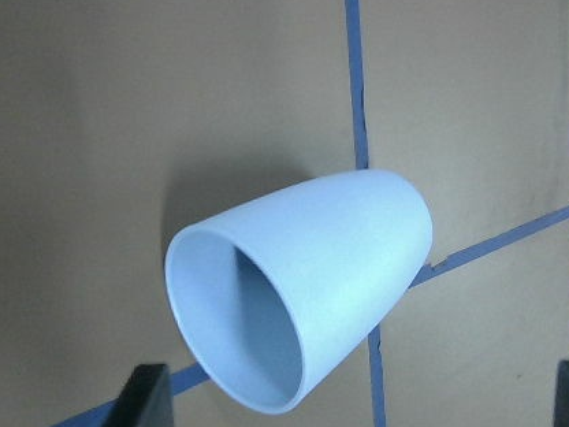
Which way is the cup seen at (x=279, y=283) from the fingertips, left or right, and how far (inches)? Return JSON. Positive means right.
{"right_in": -1.0}
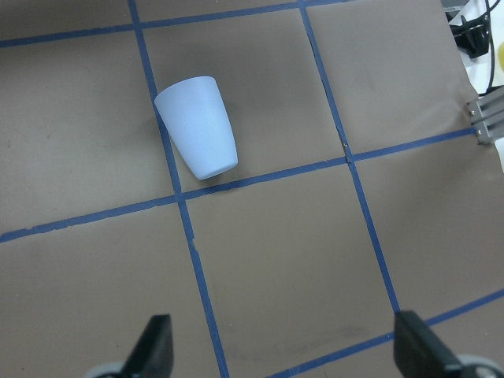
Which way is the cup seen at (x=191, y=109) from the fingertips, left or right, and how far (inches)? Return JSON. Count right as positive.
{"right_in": -3.3}
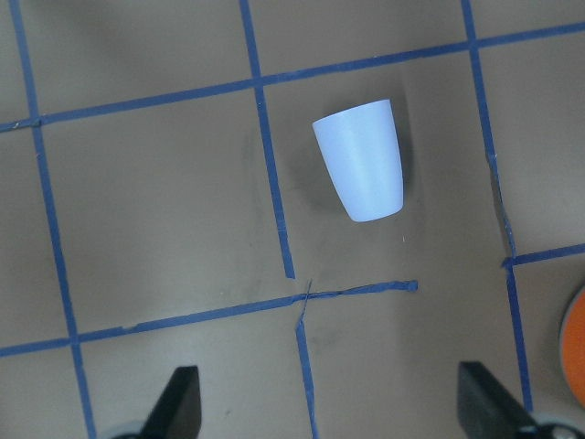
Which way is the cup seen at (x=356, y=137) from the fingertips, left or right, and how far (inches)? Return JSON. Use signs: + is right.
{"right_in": 1.7}
